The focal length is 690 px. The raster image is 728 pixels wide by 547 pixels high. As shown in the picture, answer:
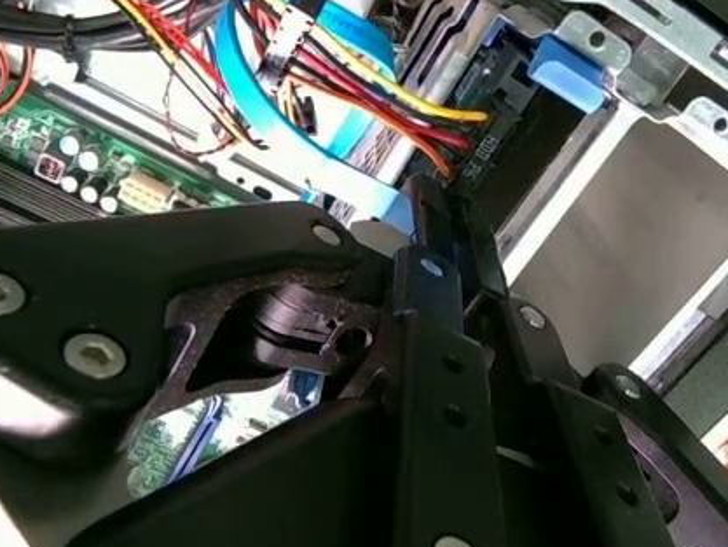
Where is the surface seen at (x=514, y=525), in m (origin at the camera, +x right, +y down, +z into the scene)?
(0.018, 0.030, 0.082)

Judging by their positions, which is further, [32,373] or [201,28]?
[201,28]

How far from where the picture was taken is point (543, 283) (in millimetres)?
292

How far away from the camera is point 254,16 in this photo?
150 mm

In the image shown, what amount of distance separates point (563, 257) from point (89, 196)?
0.20 m

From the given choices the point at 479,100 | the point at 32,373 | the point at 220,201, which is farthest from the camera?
the point at 220,201

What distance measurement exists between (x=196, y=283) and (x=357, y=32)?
0.391 feet

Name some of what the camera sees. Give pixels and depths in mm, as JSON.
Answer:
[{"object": "dark slab", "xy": [493, 123], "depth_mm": 152}]

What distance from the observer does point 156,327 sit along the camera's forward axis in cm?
7.8

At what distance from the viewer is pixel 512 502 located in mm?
86

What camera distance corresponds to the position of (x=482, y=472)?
0.08 meters

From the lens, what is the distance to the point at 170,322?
8.6 centimetres

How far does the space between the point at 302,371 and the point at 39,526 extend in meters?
0.06

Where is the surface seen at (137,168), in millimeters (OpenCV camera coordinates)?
(-99, -46, 306)

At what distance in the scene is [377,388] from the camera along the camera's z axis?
3.72 inches

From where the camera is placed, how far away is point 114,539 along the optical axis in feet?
0.20

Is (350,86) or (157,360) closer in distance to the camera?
(157,360)

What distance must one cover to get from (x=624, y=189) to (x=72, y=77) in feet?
0.75
